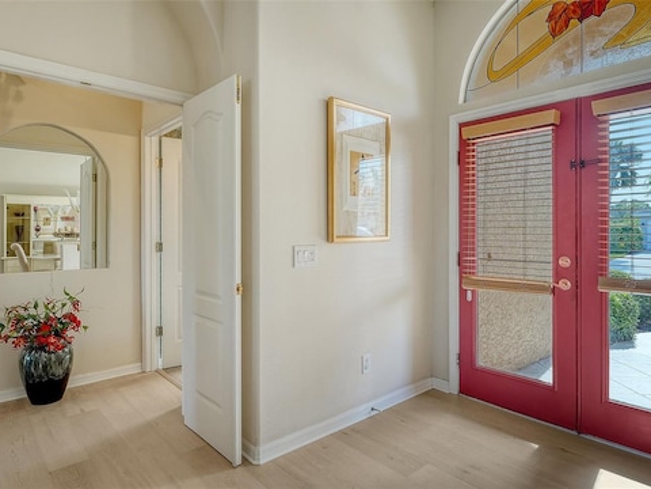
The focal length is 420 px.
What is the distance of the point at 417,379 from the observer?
3269mm

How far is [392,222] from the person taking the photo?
3025 mm

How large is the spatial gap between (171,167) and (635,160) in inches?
133

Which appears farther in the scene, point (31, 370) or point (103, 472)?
point (31, 370)

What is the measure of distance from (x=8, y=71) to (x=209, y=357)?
1.83 meters

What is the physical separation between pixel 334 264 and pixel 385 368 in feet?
3.01

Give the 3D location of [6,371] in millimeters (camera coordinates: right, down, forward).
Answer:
(-2361, 937, 3009)

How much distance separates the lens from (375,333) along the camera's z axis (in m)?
2.92

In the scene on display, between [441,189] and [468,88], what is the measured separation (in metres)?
0.76

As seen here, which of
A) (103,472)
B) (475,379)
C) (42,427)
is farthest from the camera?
(475,379)

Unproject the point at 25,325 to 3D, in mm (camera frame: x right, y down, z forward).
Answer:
(-2144, 576, 2911)

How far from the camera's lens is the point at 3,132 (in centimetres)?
296

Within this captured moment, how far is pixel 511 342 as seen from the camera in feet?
9.70

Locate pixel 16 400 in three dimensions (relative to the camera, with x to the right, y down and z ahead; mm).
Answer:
(-2287, 1151, 3020)

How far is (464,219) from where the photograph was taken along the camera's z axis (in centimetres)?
315

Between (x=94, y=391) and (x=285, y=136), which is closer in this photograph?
(x=285, y=136)

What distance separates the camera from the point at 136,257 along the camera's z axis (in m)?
3.66

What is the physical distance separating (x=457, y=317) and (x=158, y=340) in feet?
8.47

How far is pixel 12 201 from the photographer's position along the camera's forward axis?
3091mm

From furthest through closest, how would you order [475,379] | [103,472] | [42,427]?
[475,379] > [42,427] > [103,472]

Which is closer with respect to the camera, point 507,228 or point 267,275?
point 267,275

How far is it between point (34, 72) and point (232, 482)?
2.32 m

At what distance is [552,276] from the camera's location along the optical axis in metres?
2.74
